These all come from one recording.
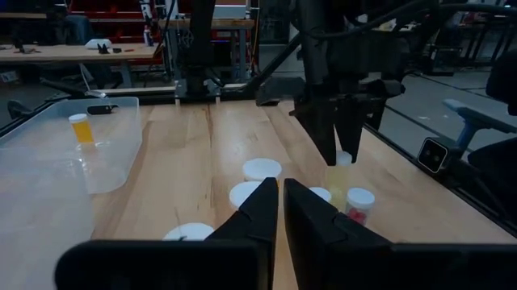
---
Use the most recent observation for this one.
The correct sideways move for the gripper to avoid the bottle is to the left.
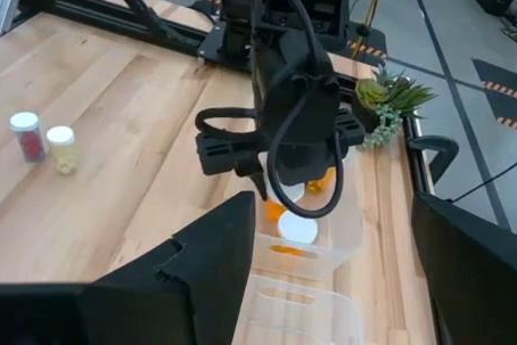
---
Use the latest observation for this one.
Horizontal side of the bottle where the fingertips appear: right
